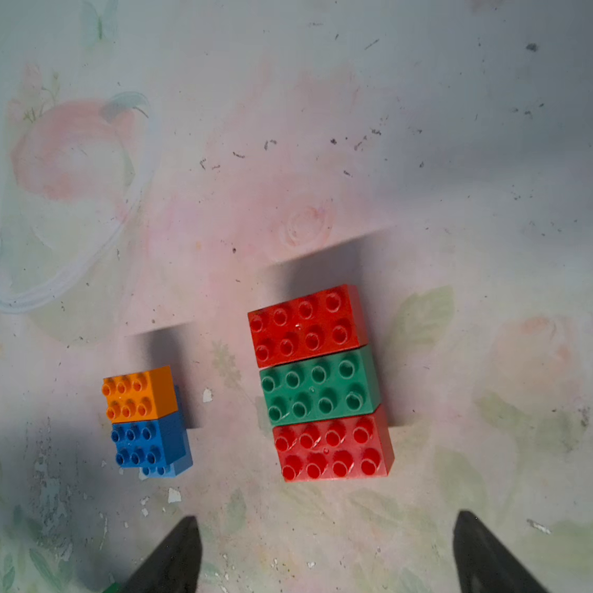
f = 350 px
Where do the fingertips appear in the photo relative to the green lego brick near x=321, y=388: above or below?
below
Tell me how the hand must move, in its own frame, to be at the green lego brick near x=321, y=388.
right by 1 mm, down by 27 mm, forward by 97 mm
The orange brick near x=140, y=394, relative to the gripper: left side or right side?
left
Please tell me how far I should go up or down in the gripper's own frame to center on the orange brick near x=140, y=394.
down by 65 mm
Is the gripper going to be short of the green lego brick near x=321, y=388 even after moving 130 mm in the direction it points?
no
